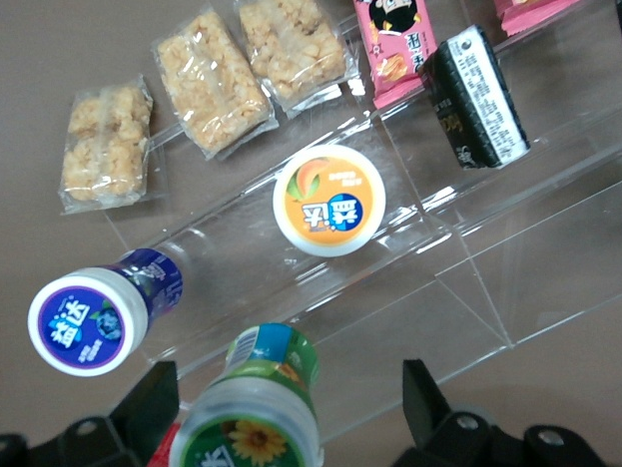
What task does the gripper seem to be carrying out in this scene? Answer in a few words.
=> Picking or arranging packaged snacks
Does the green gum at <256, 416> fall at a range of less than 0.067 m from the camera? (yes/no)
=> no
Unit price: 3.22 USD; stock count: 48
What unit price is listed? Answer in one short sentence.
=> The listed unit price is 3.22 USD.
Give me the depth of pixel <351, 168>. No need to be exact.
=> 0.18 m
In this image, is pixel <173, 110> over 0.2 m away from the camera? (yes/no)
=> yes
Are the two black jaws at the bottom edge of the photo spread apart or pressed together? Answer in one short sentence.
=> The two black jaws are spread apart.
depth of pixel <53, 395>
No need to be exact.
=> 0.39 m
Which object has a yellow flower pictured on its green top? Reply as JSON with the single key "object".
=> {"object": "plastic container"}
